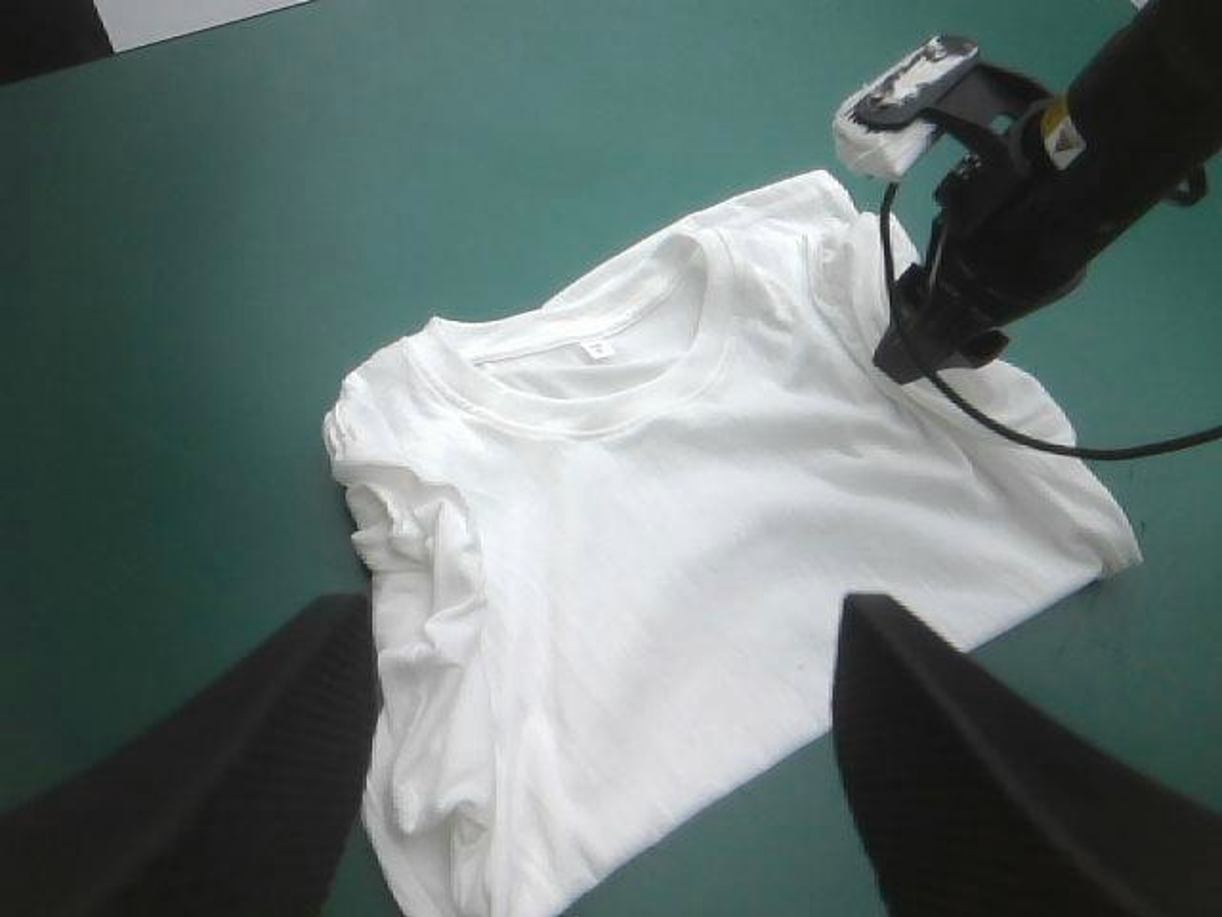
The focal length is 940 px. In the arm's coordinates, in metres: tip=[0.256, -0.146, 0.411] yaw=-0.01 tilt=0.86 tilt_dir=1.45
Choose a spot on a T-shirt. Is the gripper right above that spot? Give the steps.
T-shirt: at (625, 491)
Where the gripper would land: (521, 845)
Gap right in the image ≈ 0.051 m
Gap up in the image ≈ 0.167 m
Image right, in the arm's axes = (cos(yaw), sin(yaw)) = (cos(-0.01), sin(-0.01)) = (1.000, -0.010)
Image up, in the arm's axes = (-sin(yaw), cos(yaw)) = (0.010, 1.000)
Move = gap right × image right + gap up × image up = 0.051 × (1.000, -0.010) + 0.167 × (0.010, 1.000) = (0.053, 0.166) m
Target = tip + move = (0.256, -0.146) + (0.053, 0.166) = (0.309, 0.020) m
Length of the move = √(0.053² + 0.166²) = 0.174 m
Lined up (within 0.02 m)? 0.174 ≥ 0.02, so no
